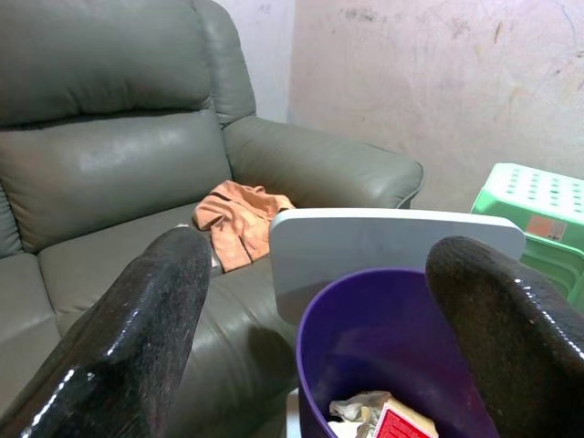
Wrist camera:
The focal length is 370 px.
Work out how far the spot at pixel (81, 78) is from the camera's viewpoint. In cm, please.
81.2
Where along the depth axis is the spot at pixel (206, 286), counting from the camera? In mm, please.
99
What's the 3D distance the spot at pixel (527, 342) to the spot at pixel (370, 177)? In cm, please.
79.0
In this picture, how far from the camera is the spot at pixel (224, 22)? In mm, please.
1075
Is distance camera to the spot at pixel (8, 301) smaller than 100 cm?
yes
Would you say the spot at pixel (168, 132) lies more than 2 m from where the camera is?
no
